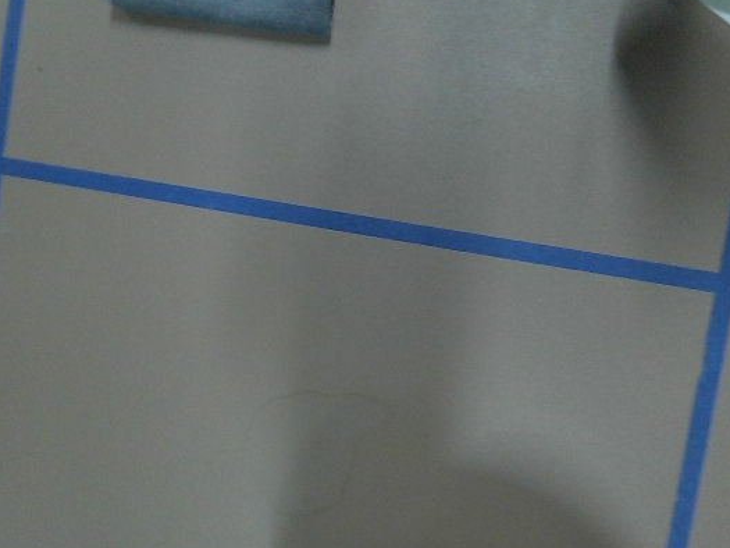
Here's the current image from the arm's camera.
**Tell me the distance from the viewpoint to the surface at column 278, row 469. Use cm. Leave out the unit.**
34.8

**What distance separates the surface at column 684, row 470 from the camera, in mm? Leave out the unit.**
313

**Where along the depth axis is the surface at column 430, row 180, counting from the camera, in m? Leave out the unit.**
0.333

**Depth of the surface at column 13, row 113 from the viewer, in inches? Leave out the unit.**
14.6

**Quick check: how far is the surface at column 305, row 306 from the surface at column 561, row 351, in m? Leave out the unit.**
0.135

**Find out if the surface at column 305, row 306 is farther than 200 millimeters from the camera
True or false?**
true

